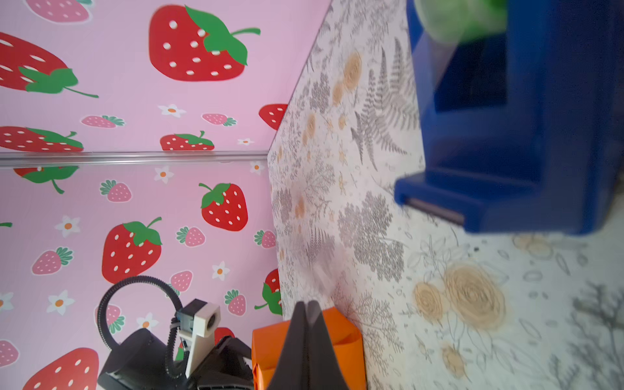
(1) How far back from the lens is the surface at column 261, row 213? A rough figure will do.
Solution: ~894 mm
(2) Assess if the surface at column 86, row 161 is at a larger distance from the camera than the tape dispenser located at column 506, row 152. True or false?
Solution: true
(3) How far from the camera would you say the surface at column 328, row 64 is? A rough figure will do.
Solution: ~321 mm
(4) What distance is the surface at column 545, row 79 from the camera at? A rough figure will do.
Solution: ~67 mm
